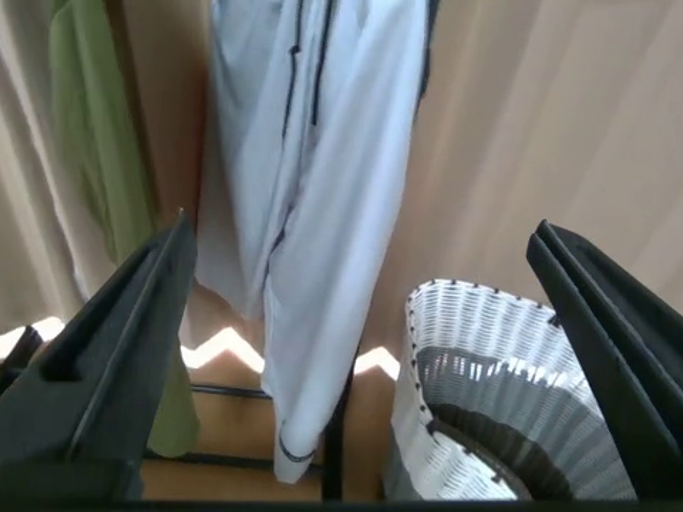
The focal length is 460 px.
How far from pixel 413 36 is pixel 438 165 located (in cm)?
47.9

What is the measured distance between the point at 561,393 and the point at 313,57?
72.7 cm

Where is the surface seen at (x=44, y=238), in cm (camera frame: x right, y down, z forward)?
(-56.4, -3.4, 85.3)

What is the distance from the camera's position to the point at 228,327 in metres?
1.11

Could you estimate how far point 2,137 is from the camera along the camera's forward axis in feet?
2.30

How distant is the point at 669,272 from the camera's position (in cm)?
97.5

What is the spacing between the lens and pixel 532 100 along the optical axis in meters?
0.78

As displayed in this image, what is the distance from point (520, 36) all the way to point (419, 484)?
2.248 feet

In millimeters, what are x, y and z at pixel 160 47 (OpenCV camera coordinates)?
(-246, -283, 614)

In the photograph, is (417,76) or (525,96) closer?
(417,76)

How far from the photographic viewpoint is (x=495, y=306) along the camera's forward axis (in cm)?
82.3

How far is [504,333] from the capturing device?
2.767ft

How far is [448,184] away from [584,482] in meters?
0.60

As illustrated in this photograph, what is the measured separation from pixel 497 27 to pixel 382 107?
370 millimetres

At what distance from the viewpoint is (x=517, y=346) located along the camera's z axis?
2.777ft

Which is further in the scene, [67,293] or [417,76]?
[67,293]

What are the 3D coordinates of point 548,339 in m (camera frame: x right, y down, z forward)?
(0.361, 0.146, 0.805)

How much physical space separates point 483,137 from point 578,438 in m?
0.57

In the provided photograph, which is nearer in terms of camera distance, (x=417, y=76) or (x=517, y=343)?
(x=417, y=76)

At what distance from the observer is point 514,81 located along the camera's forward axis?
760mm

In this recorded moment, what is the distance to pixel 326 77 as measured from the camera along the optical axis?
49.2cm
